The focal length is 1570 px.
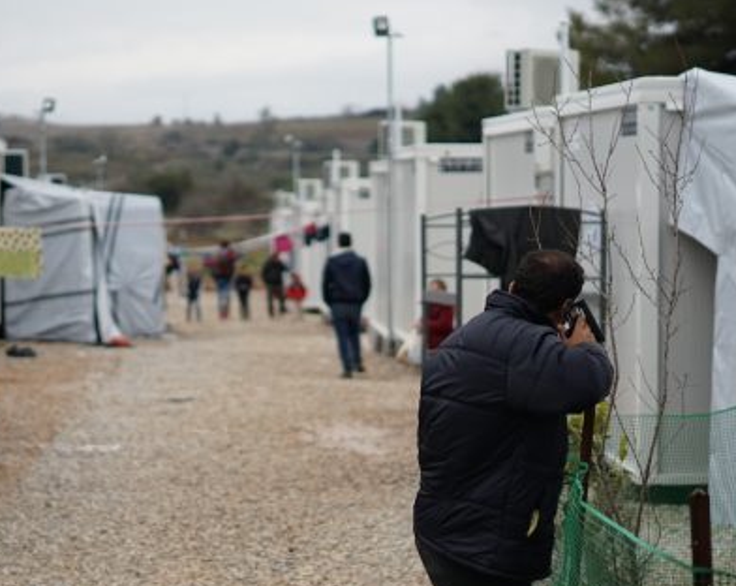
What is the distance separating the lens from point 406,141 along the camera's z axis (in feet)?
80.3

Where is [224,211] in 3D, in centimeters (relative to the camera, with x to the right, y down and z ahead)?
(-652, -371, 7091)

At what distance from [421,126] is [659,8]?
8.06m

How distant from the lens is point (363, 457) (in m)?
12.5

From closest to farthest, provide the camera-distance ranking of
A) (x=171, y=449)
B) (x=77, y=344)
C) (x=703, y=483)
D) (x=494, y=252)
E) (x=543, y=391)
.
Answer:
1. (x=543, y=391)
2. (x=703, y=483)
3. (x=494, y=252)
4. (x=171, y=449)
5. (x=77, y=344)

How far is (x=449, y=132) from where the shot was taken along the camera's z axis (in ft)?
187

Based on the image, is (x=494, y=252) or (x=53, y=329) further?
(x=53, y=329)

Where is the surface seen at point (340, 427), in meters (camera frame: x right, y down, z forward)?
(-0.25, 1.23, 14.39)

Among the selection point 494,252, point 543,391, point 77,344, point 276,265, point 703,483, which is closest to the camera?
point 543,391

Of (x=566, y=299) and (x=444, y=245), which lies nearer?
(x=566, y=299)

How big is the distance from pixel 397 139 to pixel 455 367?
17179mm

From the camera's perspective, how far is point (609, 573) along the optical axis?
13.8 feet

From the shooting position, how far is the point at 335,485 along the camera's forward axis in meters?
11.3

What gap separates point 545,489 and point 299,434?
31.6ft

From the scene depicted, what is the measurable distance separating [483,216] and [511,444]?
6.56m

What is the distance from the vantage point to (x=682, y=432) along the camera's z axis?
840 cm

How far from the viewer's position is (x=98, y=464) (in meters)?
12.2

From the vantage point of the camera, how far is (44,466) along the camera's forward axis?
12.0 m

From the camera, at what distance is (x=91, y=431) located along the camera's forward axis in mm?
14129

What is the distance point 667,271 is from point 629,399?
930mm

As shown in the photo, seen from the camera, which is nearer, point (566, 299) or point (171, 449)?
point (566, 299)

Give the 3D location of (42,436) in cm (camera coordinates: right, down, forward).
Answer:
(-286, 126, 1364)

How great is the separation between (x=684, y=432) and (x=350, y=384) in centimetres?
994
